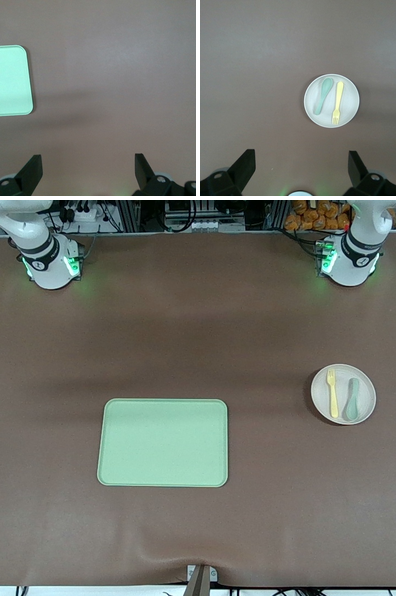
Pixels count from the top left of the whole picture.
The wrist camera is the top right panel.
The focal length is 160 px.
Forward distance along the approach axis, fingertips to the spoon at (324, 96)? Reply in plain English. -> Approximately 42.3 centimetres.
need to line up on the fork at (337, 101), how much each way
Reply in plain English. -> It needs 10.2 centimetres to the right and 1.7 centimetres up.
Give the along-axis distance from the fingertip plane to the fork at (337, 101). Reply in plain English. -> Approx. 42.6 centimetres.
How far left or right should I steer the arm to line up with the spoon at (324, 96)? Reply in plain English. -> That's 5.5 centimetres to the right.
